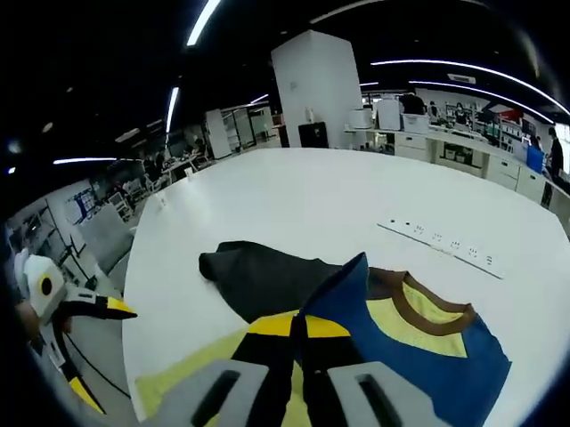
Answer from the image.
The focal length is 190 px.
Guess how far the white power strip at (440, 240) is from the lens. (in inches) 11.1in
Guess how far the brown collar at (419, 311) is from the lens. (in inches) 7.3in
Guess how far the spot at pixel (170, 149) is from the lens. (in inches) 173.5in
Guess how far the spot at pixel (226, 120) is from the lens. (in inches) 197.8in
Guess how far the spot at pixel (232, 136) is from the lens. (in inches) 208.6in
